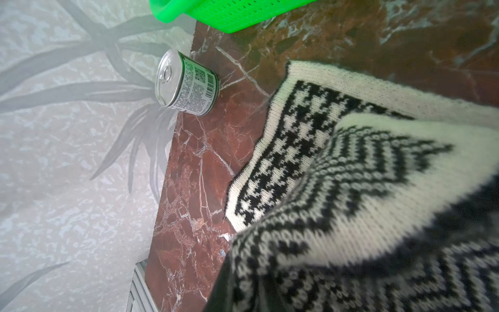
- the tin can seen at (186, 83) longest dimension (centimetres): 10
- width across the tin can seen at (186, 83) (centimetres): 7
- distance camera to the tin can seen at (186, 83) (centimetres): 23
